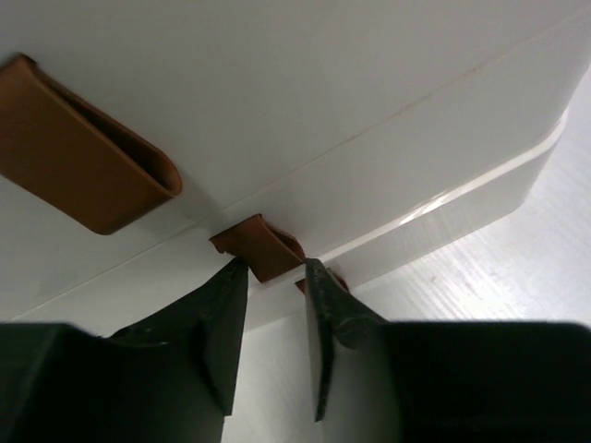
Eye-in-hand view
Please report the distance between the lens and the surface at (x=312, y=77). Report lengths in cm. 7.8cm
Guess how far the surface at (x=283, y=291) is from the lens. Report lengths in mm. 195mm
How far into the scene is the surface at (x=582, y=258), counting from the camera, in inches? 7.7in
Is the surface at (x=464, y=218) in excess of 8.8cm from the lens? yes
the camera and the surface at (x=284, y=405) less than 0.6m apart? yes
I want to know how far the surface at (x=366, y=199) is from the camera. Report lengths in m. 0.136m
